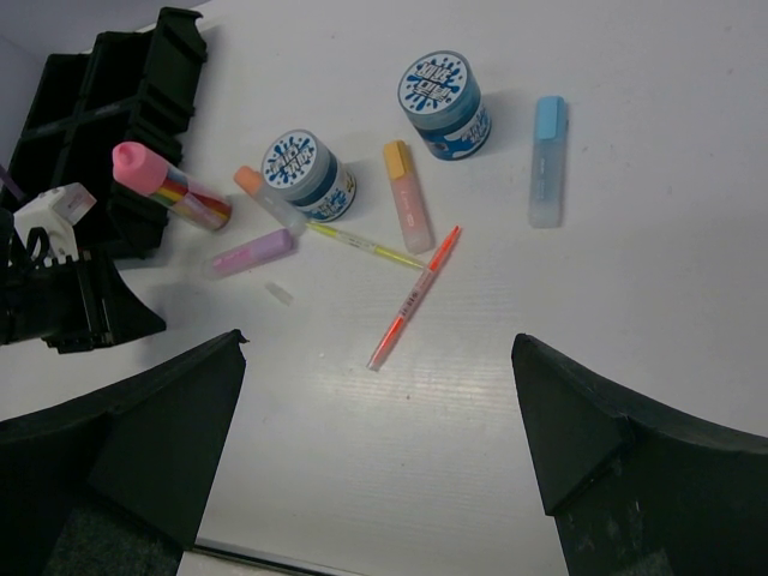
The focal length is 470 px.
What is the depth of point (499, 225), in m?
0.397
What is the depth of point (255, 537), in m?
0.407
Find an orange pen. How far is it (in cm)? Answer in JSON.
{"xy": [425, 281], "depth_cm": 40.4}
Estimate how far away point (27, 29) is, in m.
0.776
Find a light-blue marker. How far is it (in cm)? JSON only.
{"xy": [547, 171], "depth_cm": 37.9}
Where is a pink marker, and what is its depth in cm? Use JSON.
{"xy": [417, 234], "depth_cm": 41.7}
